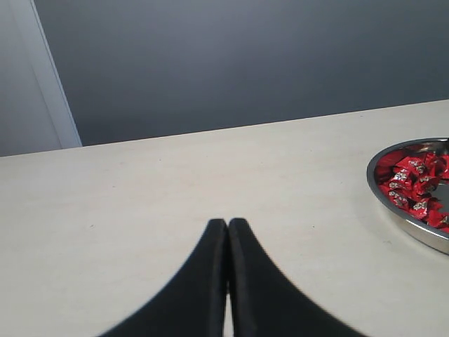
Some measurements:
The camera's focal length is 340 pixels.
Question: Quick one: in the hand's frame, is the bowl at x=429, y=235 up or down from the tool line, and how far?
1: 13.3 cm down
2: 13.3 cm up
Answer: 1

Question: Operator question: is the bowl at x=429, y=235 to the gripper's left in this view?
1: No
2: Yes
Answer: 1

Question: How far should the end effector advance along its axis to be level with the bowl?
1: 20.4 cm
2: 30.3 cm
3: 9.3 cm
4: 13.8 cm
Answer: 1

